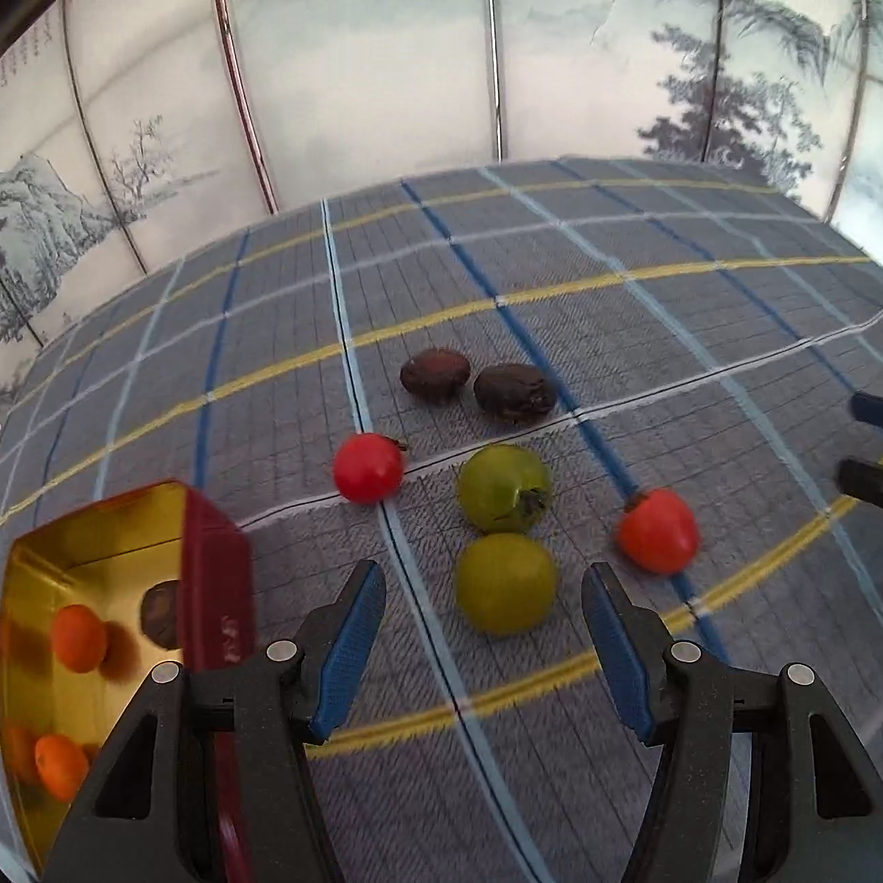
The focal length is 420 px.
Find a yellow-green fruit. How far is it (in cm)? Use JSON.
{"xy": [507, 577], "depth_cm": 13.3}
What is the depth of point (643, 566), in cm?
15.9
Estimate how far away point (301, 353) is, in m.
0.252
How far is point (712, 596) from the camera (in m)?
0.151
